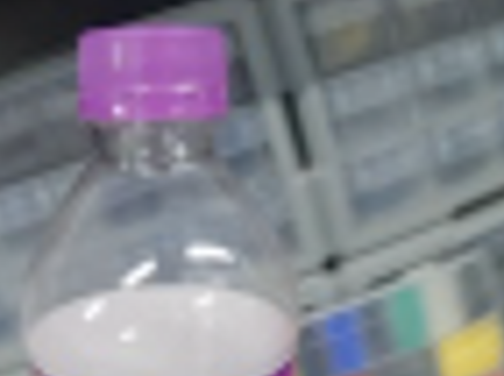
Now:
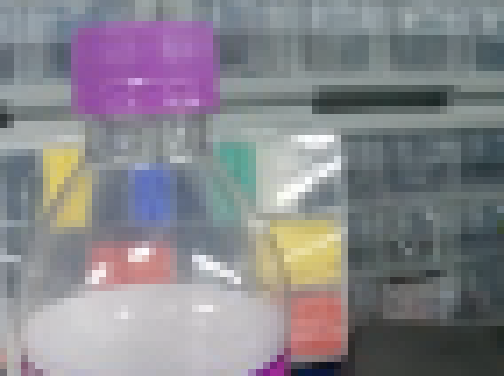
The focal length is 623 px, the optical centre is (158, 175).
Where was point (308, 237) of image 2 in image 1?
[470, 341]
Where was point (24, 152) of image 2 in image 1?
hidden
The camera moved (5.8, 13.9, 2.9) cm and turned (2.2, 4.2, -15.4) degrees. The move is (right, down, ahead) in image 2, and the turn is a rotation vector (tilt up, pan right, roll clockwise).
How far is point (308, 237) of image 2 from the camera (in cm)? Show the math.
In image 1: (470, 341)
Lens distortion: too large to triangulate
Depth by eye ≈ 34.2 cm
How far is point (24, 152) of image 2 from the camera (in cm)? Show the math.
In image 1: hidden, so can't triangulate
Depth by eye ≈ 33.3 cm
